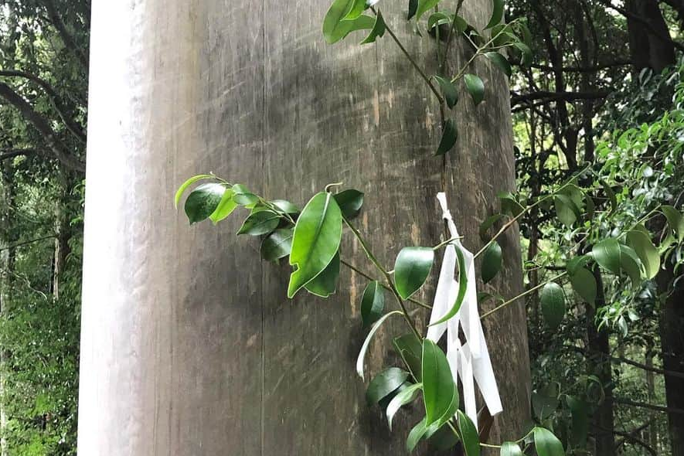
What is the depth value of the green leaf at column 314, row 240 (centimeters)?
89.2

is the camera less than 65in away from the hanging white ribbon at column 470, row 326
yes

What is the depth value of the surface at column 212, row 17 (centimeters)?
109.9

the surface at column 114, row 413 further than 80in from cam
no

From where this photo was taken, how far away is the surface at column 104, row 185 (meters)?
1.102

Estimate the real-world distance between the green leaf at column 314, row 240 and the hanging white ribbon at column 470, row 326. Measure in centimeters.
21.0

